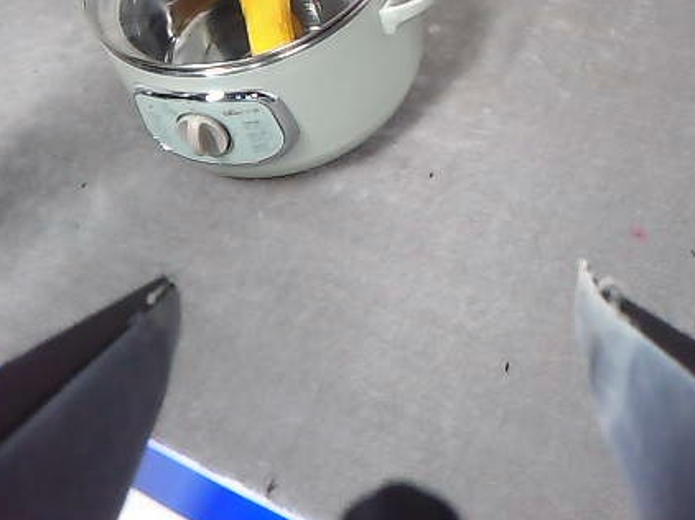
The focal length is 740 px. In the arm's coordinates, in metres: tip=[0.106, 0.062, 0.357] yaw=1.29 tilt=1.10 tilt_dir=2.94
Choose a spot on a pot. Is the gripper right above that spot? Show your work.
Pot: at (330, 97)
Spot straight below the gripper: below the picture
Offset right in the picture ≈ -0.081 m
Offset up in the picture ≈ 0.315 m
Picture right, in the arm's axes = (cos(yaw), sin(yaw)) = (cos(1.29), sin(1.29)) = (0.277, 0.961)
Picture up, in the arm's axes = (-sin(yaw), cos(yaw)) = (-0.961, 0.277)
Move = offset right × picture right + offset up × picture up = -0.081 × (0.277, 0.961) + 0.315 × (-0.961, 0.277) = (-0.325, 0.009) m
Goal = tip + move = (0.106, 0.062) + (-0.325, 0.009) = (-0.219, 0.071) m
Length of the move = √((-0.325)² + 0.009²) = 0.325 m
Lined up (within 0.02 m)? 0.325 ≥ 0.02, so no
